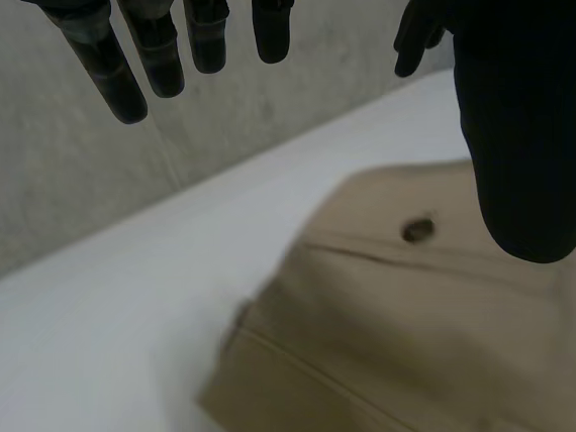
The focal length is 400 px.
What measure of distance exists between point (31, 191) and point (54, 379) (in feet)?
1.181

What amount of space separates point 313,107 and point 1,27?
0.519 m

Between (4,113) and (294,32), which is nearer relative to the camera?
(4,113)

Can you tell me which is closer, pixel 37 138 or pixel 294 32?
pixel 37 138

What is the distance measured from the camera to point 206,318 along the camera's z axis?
37.9 centimetres

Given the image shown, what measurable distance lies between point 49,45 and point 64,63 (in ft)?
0.094

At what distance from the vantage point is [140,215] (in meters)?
0.655

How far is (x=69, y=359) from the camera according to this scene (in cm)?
36.4

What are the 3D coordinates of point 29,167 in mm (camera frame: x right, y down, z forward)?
(-388, -74, 589)

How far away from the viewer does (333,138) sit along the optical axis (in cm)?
72.2

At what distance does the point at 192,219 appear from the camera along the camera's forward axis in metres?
0.555

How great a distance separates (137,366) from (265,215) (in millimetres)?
249

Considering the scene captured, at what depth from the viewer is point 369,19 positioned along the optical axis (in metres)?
0.817

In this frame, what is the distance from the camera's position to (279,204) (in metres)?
0.546

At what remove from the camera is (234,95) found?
0.716 metres

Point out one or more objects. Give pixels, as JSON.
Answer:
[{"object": "button", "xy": [418, 230]}, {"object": "shorts", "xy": [416, 339]}]

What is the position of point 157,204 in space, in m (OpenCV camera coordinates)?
(-0.221, -0.020, 0.668)

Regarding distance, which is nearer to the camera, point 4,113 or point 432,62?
point 4,113
